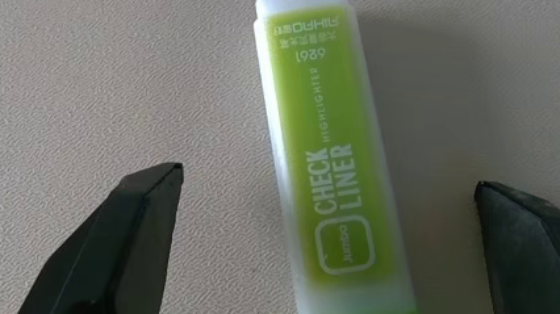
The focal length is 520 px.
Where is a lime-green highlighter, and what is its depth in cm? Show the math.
Position in the image: (331, 204)
Opposite edges: (282, 207), (390, 186)
Apparent span = √((390 - 282)² + (207 - 186)²) = 110 px
True span ≈ 2.3 cm
Depth = focal length · true span / apparent span = 520 · 2.3 / 110 = 10.9 cm
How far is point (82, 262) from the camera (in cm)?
8.4
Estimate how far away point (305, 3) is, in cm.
11.9
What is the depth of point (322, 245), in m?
0.107
